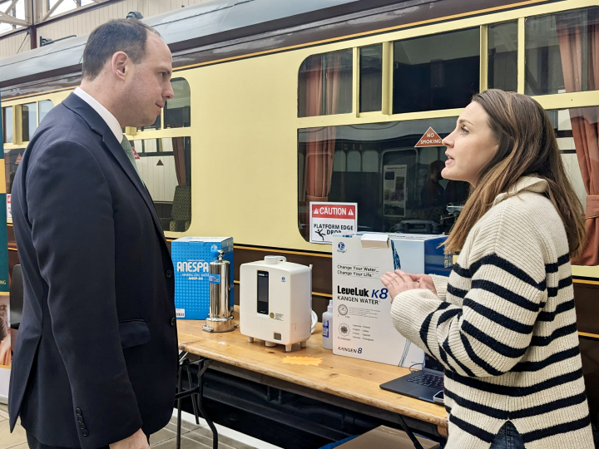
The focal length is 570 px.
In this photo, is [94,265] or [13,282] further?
[13,282]

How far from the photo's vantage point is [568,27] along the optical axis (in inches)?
92.5

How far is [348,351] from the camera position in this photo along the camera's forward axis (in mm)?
2488

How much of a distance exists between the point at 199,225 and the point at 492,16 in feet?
7.46

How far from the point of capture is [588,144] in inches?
91.0

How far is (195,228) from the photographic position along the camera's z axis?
395 centimetres

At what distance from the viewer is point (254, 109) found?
3.55 meters

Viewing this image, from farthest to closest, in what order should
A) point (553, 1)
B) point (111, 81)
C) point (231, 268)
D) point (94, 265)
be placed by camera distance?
point (231, 268) → point (553, 1) → point (111, 81) → point (94, 265)

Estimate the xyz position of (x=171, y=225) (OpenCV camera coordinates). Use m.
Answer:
(-0.90, 0.01, 4.07)

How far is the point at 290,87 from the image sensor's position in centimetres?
333

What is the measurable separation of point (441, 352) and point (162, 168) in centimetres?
304

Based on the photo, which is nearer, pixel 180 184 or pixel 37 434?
pixel 37 434

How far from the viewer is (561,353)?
1357 millimetres

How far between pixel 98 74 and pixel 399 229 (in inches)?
68.8

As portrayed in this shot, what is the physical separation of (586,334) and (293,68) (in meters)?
2.06

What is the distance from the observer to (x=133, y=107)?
161cm

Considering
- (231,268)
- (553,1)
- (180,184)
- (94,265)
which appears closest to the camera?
(94,265)

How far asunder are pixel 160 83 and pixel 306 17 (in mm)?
1784

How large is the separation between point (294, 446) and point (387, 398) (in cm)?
157

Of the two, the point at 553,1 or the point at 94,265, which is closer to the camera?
the point at 94,265

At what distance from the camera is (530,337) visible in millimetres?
1317

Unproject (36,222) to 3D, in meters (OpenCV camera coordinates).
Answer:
(-0.61, 0.00, 1.33)

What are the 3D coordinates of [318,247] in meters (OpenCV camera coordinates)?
(0.11, 0.13, 3.24)
